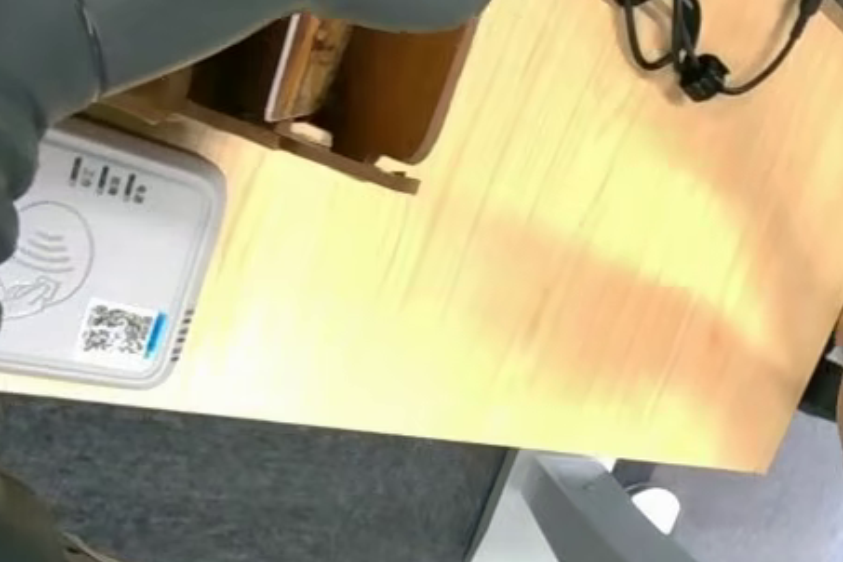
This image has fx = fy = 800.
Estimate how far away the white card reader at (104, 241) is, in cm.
27.3
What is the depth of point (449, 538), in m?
1.682
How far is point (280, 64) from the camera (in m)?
0.187
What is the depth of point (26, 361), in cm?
26.5
